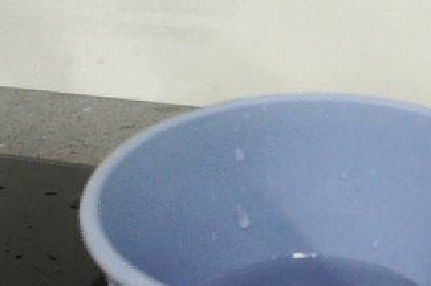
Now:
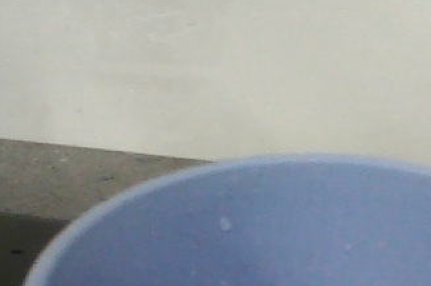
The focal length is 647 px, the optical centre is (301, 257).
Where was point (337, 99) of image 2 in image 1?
[346, 48]
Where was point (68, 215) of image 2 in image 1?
[96, 158]
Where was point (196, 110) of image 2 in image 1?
[212, 60]
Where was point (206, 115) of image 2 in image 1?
[221, 65]
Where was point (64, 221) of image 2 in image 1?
[91, 166]
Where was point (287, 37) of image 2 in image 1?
out of view
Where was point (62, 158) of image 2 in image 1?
[86, 107]
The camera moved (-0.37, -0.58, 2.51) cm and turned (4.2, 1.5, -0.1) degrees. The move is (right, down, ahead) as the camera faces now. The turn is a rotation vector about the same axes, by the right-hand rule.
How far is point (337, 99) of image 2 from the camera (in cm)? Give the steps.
In image 1: (346, 48)
Lens distortion: small
Without the rotation = (346, 48) rotated by (-4.2, -1.5, 0.1) degrees = (329, 100)
Parallax in x = 329 - 337 = -8 px, too small to triangulate
Estimated depth ~ 35.8 cm
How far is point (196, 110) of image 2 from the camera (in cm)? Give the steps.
In image 1: (212, 60)
Lens distortion: small
Without the rotation = (212, 60) rotated by (-4.2, -1.5, 0.1) degrees = (197, 110)
Parallax in x = 197 - 196 = 1 px, too small to triangulate
Estimated depth ~ 38.0 cm
